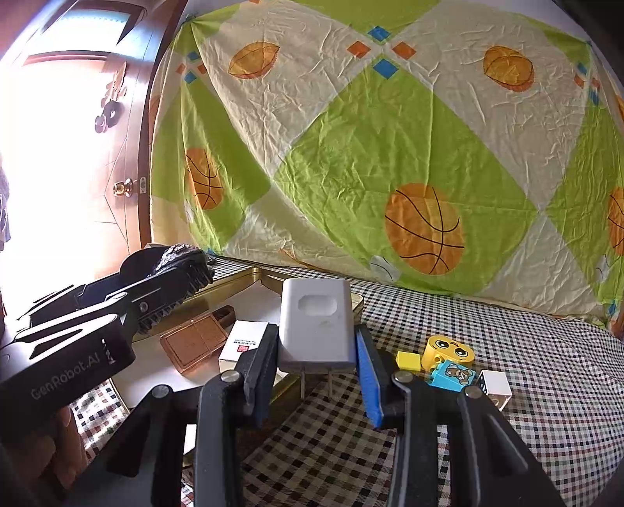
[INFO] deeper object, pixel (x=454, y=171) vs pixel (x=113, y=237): pixel (x=113, y=237)
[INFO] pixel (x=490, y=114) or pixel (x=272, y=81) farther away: pixel (x=272, y=81)
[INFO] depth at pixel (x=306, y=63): 35.8 cm
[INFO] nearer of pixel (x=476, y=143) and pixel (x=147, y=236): pixel (x=476, y=143)
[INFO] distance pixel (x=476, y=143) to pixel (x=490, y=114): 7.5 cm
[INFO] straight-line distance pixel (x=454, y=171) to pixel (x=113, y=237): 111.9 cm
